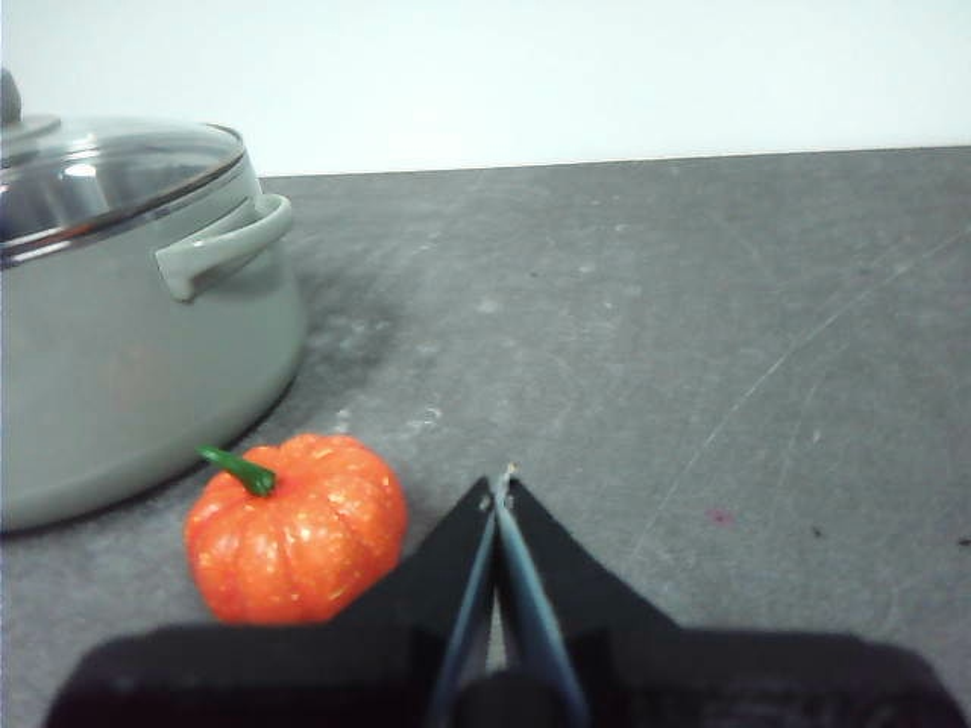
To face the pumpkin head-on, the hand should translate 71 mm to the left and 70 mm down.
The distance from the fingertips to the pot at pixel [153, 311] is 232 mm.
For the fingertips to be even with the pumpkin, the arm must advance 88 mm.
